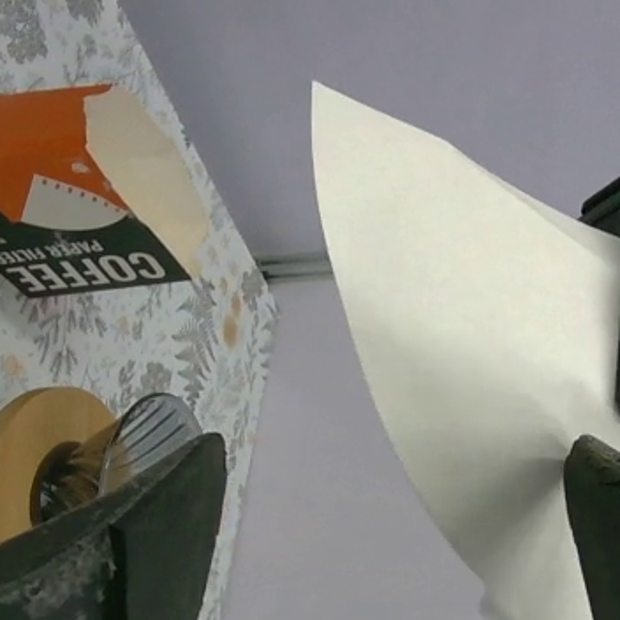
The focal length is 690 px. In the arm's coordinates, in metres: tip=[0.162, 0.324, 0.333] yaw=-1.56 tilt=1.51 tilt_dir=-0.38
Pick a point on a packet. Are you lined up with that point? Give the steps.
Packet: pixel (43, 187)
Where the gripper would land if lowered vertically: (390, 446)
Offset right in the picture ~ 0.165 m (measured parallel to the ground, though from here the point appears left of the landing spot)
Offset up in the picture ~ 0.185 m
Picture right, in the arm's axes = (cos(yaw), sin(yaw)) = (cos(-1.56), sin(-1.56)) = (0.011, -1.000)
Picture up, in the arm's axes = (-sin(yaw), cos(yaw)) = (1.000, 0.011)
Move = offset right * picture right + offset up * picture up = 0.165 * (0.011, -1.000) + 0.185 * (1.000, 0.011) = (0.187, -0.163) m
Goal = tip + move = (0.162, 0.324) + (0.187, -0.163) = (0.349, 0.161) m
Distance to move = sqrt(0.187**2 + (-0.163)**2) = 0.248 m
Lined up (within 0.02 m)? 0.248 >= 0.02, so no
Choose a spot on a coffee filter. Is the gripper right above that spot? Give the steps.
Coffee filter: pixel (492, 363)
Where the gripper would land if lowered vertically: (390, 446)
Offset right in the picture ~ -0.012 m (measured parallel to the ground, though from here the point appears right of the landing spot)
Offset up in the picture ~ 0.014 m
Picture right, in the arm's axes = (cos(yaw), sin(yaw)) = (cos(-1.56), sin(-1.56)) = (0.011, -1.000)
Picture up, in the arm's axes = (-sin(yaw), cos(yaw)) = (1.000, 0.011)
Move = offset right * picture right + offset up * picture up = -0.012 * (0.011, -1.000) + 0.014 * (1.000, 0.011) = (0.014, 0.012) m
Goal = tip + move = (0.162, 0.324) + (0.014, 0.012) = (0.176, 0.336) m
Distance to move = sqrt(0.014**2 + 0.012**2) = 0.018 m
Lined up (within 0.02 m)? 0.018 < 0.02, so yes
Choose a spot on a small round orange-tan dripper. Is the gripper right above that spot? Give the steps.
Small round orange-tan dripper: pixel (14, 469)
Where the gripper would land if lowered vertically: (390, 446)
Offset right in the picture ~ 0.147 m (measured parallel to the ground, though from here the point appears left of the landing spot)
Offset up in the picture ~ 0.021 m (measured parallel to the ground, though from here the point appears below the landing spot)
Picture right, in the arm's axes = (cos(yaw), sin(yaw)) = (cos(-1.56), sin(-1.56)) = (0.011, -1.000)
Picture up, in the arm's axes = (-sin(yaw), cos(yaw)) = (1.000, 0.011)
Move = offset right * picture right + offset up * picture up = 0.147 * (0.011, -1.000) + 0.021 * (1.000, 0.011) = (0.023, -0.147) m
Goal = tip + move = (0.162, 0.324) + (0.023, -0.147) = (0.185, 0.177) m
Distance to move = sqrt(0.023**2 + (-0.147)**2) = 0.149 m
Lined up (within 0.02 m)? 0.149 >= 0.02, so no
